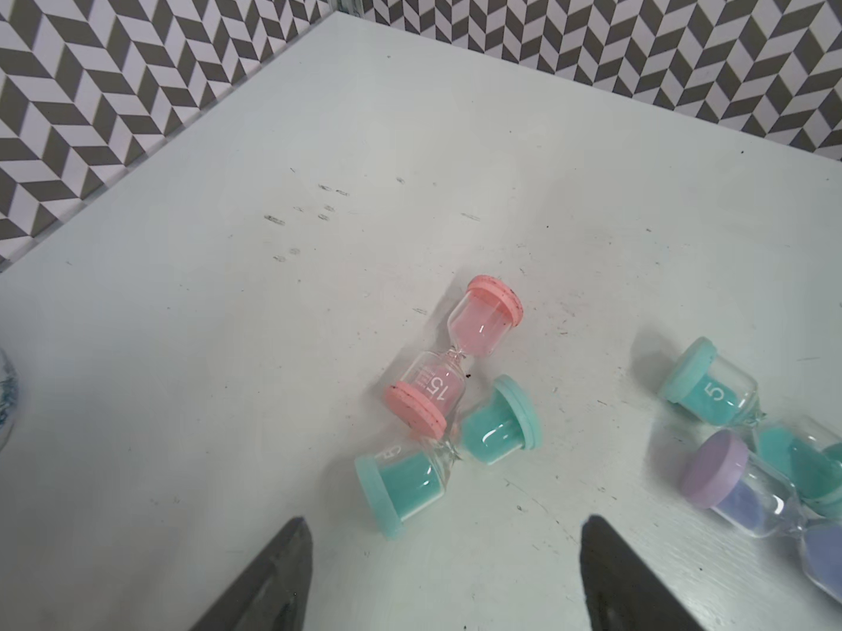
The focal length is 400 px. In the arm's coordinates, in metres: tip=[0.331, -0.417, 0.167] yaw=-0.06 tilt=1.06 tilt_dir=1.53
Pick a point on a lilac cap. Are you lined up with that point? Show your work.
Lilac cap: at (715, 470)
Spot straight below the gripper: (430, 555)
Gap right in the image: about 0.152 m
Gap up in the image: about 0.034 m
Image right, in the arm's axes = (cos(yaw), sin(yaw)) = (cos(-0.06), sin(-0.06)) = (0.998, -0.060)
Image up, in the arm's axes = (-sin(yaw), cos(yaw)) = (0.060, 0.998)
Move = gap right * image right + gap up * image up = 0.152 * (0.998, -0.060) + 0.034 * (0.060, 0.998) = (0.154, 0.025) m
Goal = tip + move = (0.331, -0.417) + (0.154, 0.025) = (0.485, -0.392) m
Length of the move = sqrt(0.154^2 + 0.025^2) = 0.156 m
Lined up (within 0.02 m)? 0.156 >= 0.02, so no
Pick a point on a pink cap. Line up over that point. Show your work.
Pink cap: at (491, 285)
Spot straight below the gripper: (430, 555)
Gap right in the image: about 0.045 m
Gap up in the image: about 0.143 m
Image right, in the arm's axes = (cos(yaw), sin(yaw)) = (cos(-0.06), sin(-0.06)) = (0.998, -0.060)
Image up, in the arm's axes = (-sin(yaw), cos(yaw)) = (0.060, 0.998)
Move = gap right * image right + gap up * image up = 0.045 * (0.998, -0.060) + 0.143 * (0.060, 0.998) = (0.053, 0.140) m
Goal = tip + move = (0.331, -0.417) + (0.053, 0.140) = (0.384, -0.277) m
Length of the move = sqrt(0.053^2 + 0.140^2) = 0.150 m
Lined up already (within 0.02 m)? 0.150 >= 0.02, so no
